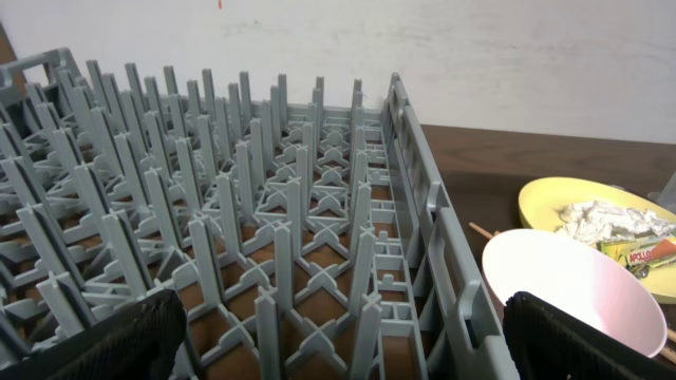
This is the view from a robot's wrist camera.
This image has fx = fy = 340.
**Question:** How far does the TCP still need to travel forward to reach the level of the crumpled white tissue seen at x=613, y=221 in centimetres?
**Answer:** 23

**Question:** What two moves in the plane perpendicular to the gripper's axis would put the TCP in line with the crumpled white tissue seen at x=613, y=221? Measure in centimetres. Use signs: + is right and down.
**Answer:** 28, 11

